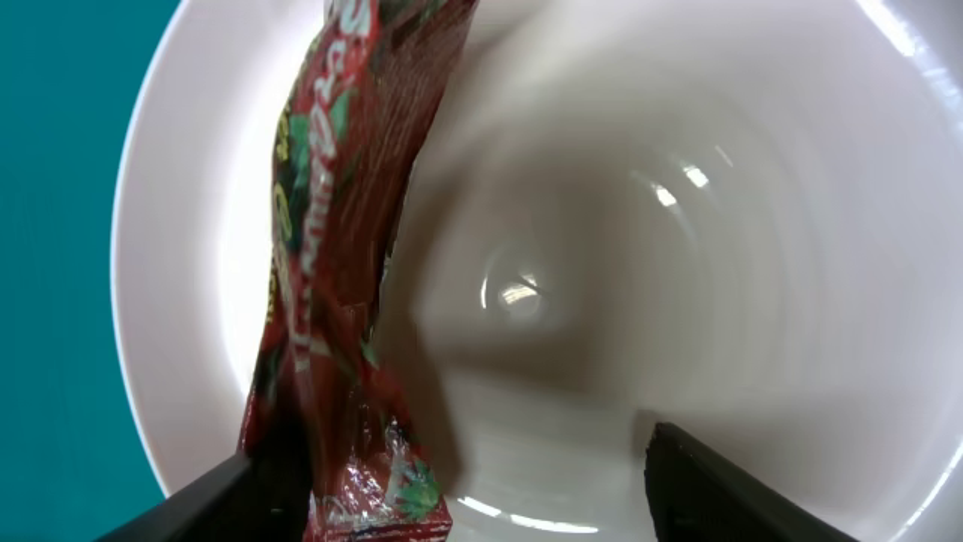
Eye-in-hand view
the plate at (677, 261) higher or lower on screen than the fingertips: Higher.
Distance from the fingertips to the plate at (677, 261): 5.4 centimeters.
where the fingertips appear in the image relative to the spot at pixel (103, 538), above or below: Above.
